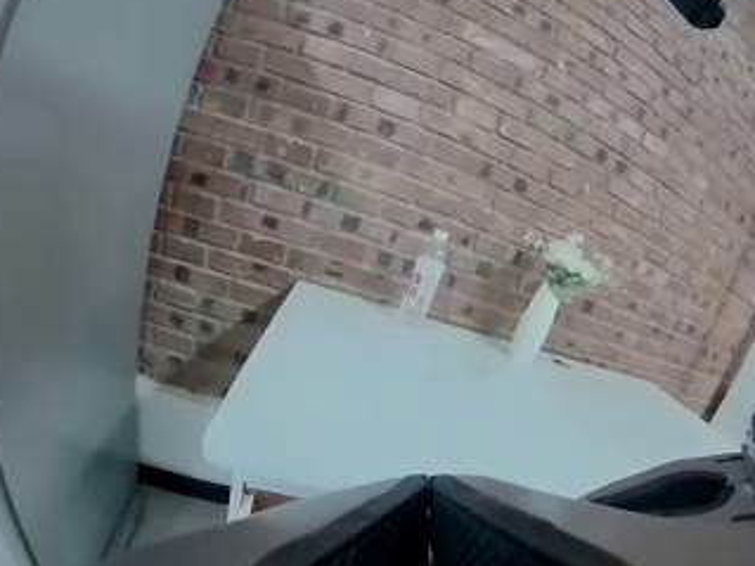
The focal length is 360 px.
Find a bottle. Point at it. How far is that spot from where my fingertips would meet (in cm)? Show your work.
Where the fingertips would meet: at (448, 470), depth ≈ 11.0 cm
Bottle: at (427, 278), depth ≈ 74.7 cm
Ahead = object depth - fingertip depth = 74.7 - 11.0 = 63.7 cm
Right of the fingertips ≈ -0.1 cm
Down from the fingertips ≈ -11.1 cm
Distance = sqrt(ahead^2 + right^2 + down^2) = sqrt(63.7^2 + (-0.1)^2 + (-11.1)^2) = 64.7 cm
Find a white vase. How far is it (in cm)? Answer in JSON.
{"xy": [538, 320], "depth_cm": 81.3}
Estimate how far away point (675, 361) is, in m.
1.199
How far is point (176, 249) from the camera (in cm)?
72.3
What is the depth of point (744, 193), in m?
1.038
